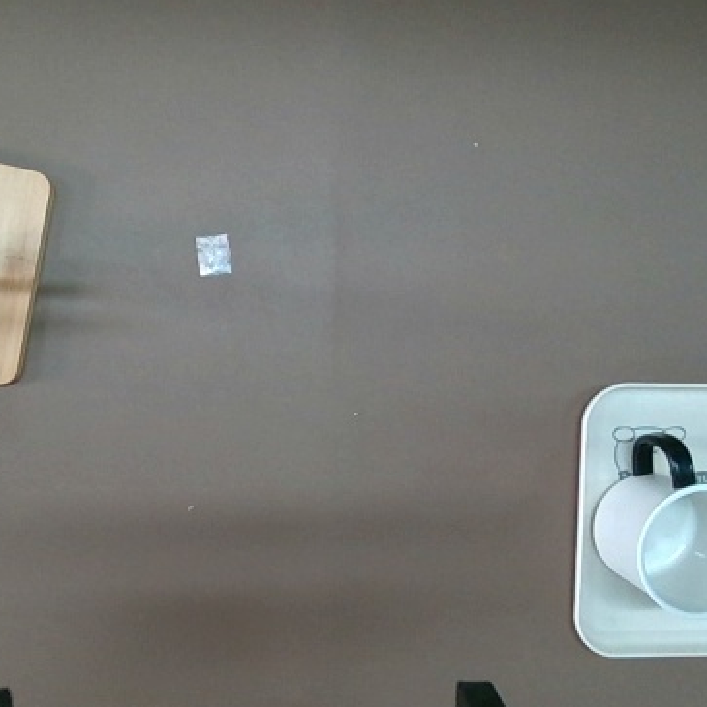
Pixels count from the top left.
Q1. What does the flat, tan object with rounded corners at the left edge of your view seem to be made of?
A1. Wood, or something wood-like

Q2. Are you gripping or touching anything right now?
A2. No, nothing is visibly held or touched by the dark gripper tips at the bottom edge of the view.

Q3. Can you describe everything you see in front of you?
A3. I see a mostly empty brownish-grey surface with a small shiny, silvery-white square and a few tiny pale specks on it. At the right, a white mug with a black handle lies on its side on a white tray with a line drawing on it. Part of a flat, light wood-coloured object shows at the left edge, and dark gripper tips show along the bottom.

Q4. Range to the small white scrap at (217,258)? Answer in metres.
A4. 0.569 meters

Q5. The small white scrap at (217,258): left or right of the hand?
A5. left

